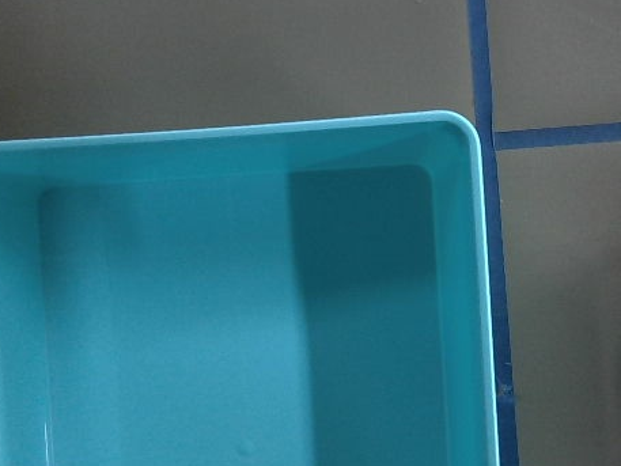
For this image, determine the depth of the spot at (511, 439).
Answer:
Around 0.340 m.
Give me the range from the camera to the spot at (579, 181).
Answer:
Roughly 0.333 m.
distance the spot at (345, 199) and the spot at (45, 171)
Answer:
Straight line: 0.151 m.
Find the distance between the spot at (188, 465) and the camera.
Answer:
The camera is 0.358 m from the spot at (188, 465).
